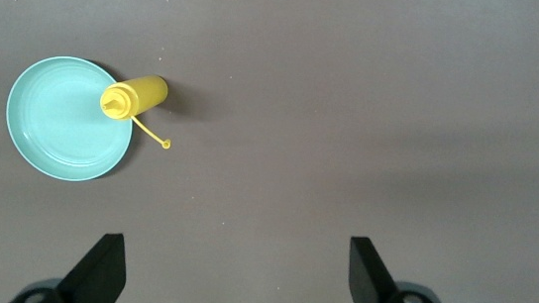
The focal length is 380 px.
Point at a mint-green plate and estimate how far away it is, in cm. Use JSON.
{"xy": [61, 133], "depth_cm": 61.6}
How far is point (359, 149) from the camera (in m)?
0.618
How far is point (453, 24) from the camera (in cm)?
58.4
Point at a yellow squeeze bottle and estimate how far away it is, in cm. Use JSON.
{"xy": [126, 99], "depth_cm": 45.7}
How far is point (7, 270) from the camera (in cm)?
66.8
